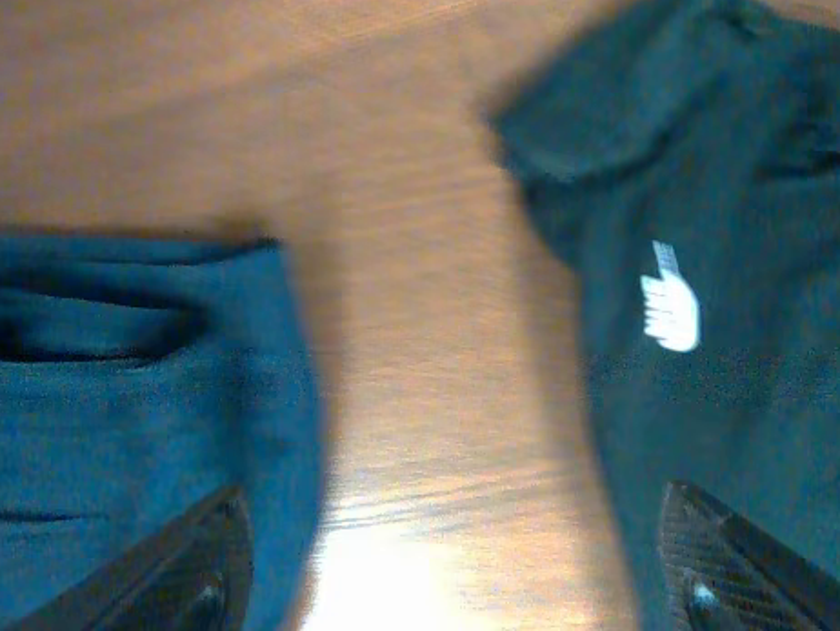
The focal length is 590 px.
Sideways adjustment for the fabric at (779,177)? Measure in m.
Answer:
0.151 m right
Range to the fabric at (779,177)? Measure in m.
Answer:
0.278 m
